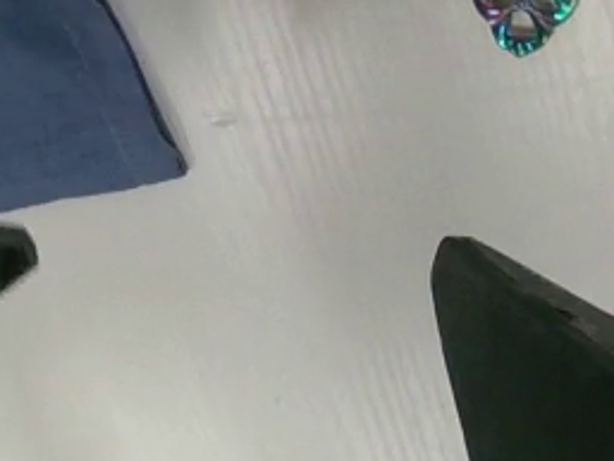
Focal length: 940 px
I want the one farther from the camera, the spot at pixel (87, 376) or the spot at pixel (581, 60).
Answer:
The spot at pixel (87, 376) is more distant.
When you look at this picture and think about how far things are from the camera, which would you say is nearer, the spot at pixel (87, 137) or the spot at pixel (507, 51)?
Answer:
The spot at pixel (507, 51), I think.
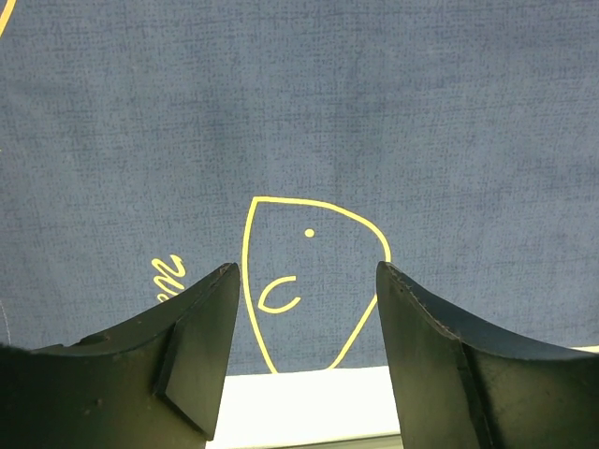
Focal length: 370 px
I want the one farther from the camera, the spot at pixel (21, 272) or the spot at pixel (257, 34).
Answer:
The spot at pixel (21, 272) is more distant.
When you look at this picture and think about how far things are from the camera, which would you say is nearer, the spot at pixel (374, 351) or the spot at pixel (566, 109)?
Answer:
The spot at pixel (566, 109), I think.
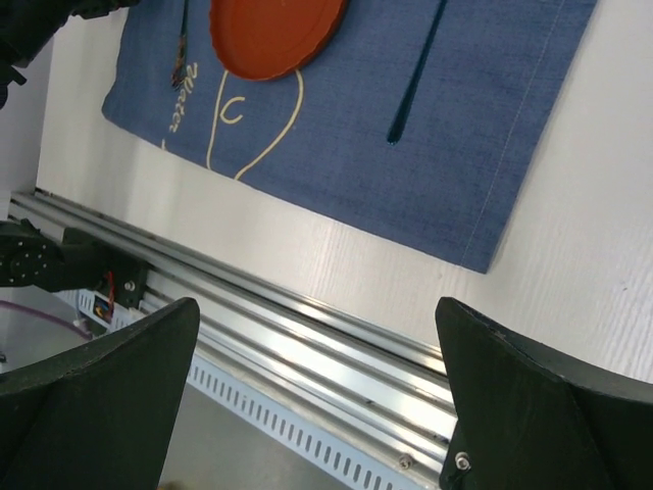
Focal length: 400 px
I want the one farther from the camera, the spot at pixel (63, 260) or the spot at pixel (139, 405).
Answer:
The spot at pixel (63, 260) is more distant.
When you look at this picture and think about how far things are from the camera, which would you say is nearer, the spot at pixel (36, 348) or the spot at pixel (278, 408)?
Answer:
The spot at pixel (278, 408), I think.
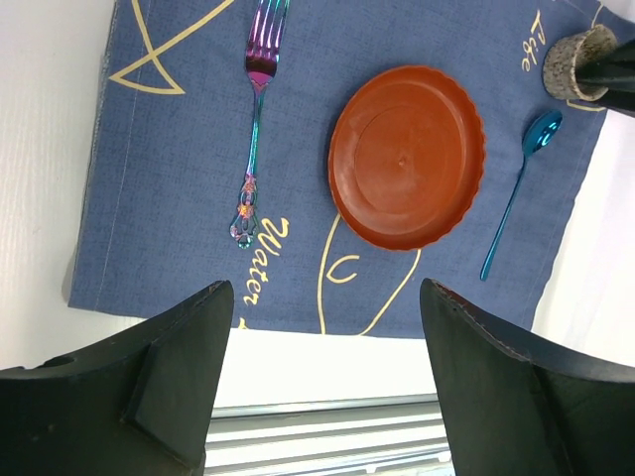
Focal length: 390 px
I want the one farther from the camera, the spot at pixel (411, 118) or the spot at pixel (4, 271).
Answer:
The spot at pixel (411, 118) is more distant.
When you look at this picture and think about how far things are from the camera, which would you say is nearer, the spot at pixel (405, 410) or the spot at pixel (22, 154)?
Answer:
The spot at pixel (22, 154), I think.
